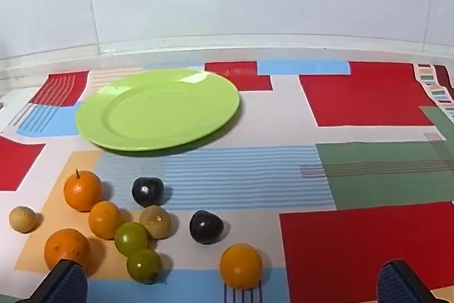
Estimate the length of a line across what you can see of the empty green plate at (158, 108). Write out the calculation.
Physical size ≈ 21.9 cm
Edge pixels: (77, 126), (239, 93)
Apparent size = sqrt((239 - 77)^2 + (126 - 93)^2) = 165 px
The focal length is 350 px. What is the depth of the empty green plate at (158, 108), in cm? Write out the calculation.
Depth = focal length * physical size / apparent size = 350 * 21.9 / 165 = 46.5 cm
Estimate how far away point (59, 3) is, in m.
0.513
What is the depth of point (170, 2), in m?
0.524
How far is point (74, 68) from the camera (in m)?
0.571
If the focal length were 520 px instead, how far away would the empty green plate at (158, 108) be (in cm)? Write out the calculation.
Depth = focal length * physical size / apparent size = 520 * 21.9 / 165 = 69.0 cm
